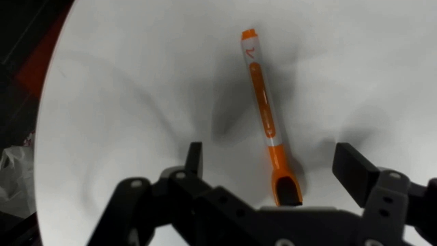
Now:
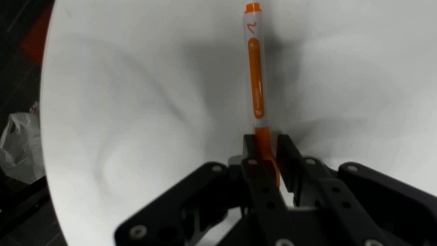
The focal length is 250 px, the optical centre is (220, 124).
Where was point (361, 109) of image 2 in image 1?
hidden
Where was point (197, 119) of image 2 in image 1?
hidden
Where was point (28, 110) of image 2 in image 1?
[22, 143]
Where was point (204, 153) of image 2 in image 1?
hidden
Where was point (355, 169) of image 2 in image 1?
on the gripper
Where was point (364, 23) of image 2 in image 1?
[348, 76]
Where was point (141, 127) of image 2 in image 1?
hidden
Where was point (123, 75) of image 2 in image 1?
[117, 129]
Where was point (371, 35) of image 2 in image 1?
[355, 87]
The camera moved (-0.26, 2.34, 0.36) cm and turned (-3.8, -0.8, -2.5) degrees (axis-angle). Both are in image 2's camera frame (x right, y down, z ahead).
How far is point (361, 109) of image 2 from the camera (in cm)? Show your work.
Same point in image 1: hidden, so can't triangulate
Depth by eye: about 16.2 cm
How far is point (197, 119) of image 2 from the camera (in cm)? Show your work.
Same point in image 1: hidden, so can't triangulate
Depth by eye: about 18.1 cm
